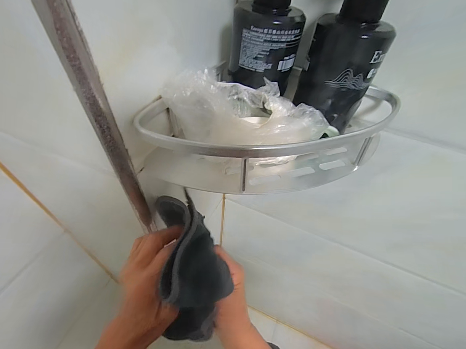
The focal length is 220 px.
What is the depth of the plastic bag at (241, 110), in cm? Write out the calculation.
Edges: (163, 101), (328, 124)
Actual size: about 15.6 cm
Apparent size = sqrt((328 - 163)^2 + (124 - 101)^2) = 167 px
Depth = focal length * actual size / apparent size = 220 * 15.6 / 167 = 20.6 cm
